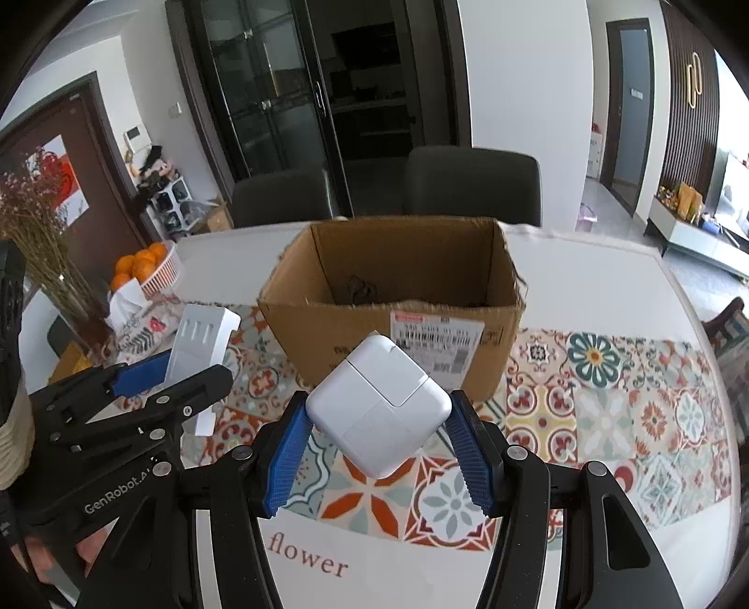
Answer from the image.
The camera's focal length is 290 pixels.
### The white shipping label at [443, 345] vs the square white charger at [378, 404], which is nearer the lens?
Looks like the square white charger.

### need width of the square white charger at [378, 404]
Somewhere near 4.3cm.

